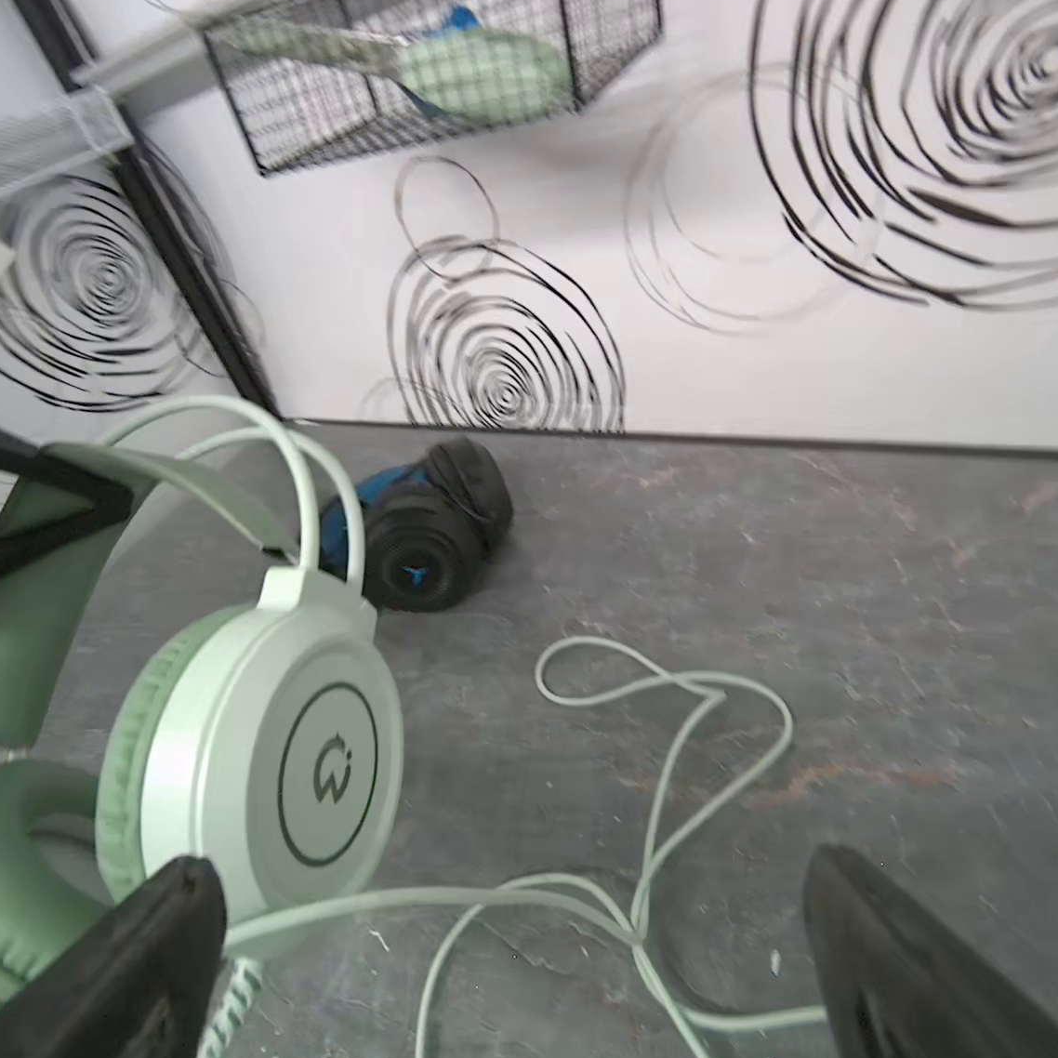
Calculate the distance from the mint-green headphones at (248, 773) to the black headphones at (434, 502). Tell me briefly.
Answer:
Around 12.7 inches, point to point.
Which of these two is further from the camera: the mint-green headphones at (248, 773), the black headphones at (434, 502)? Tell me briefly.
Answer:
the black headphones
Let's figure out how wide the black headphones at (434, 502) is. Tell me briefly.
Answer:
4.7 inches
